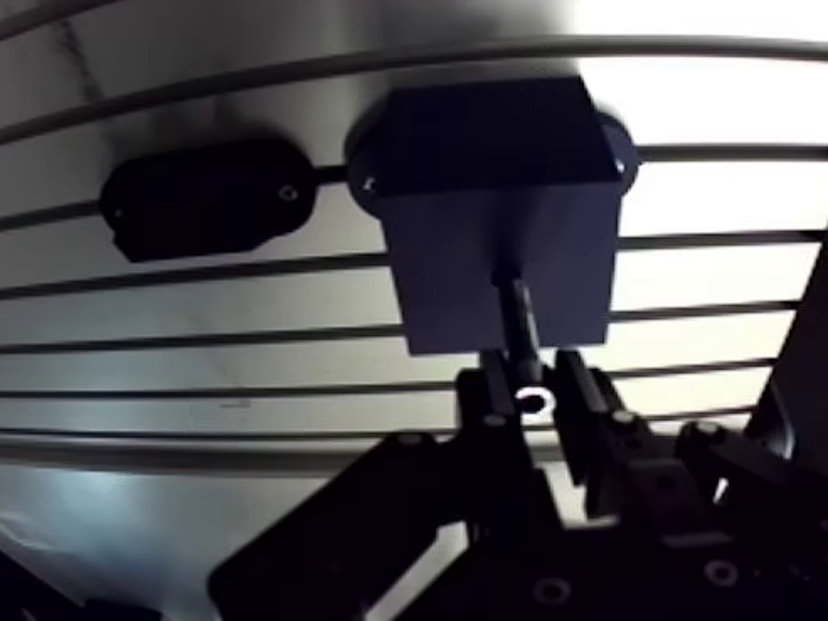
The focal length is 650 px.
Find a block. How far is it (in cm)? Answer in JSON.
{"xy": [497, 207], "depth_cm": 19.2}
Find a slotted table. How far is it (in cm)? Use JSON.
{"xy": [127, 350], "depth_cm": 36.4}
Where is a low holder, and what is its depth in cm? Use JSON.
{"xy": [206, 199], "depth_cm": 26.0}
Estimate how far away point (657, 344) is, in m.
0.34
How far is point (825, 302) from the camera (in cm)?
162.6
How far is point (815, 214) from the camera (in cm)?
26.7
